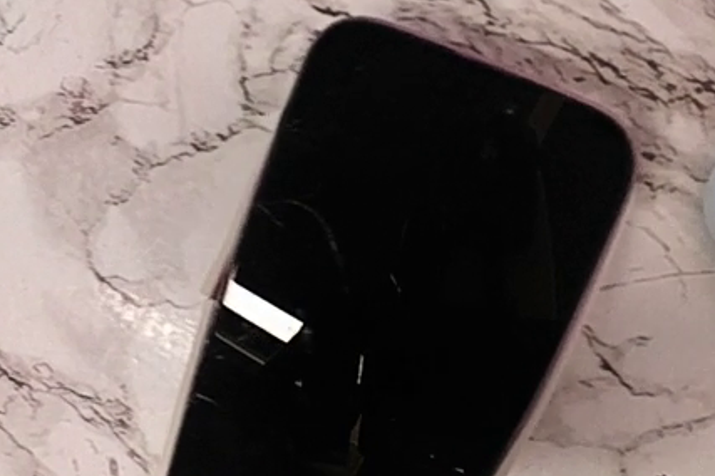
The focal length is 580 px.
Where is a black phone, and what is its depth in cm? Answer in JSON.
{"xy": [441, 196], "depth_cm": 11.0}
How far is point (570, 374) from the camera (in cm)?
12.8
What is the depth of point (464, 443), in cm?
11.5
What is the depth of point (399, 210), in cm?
11.2
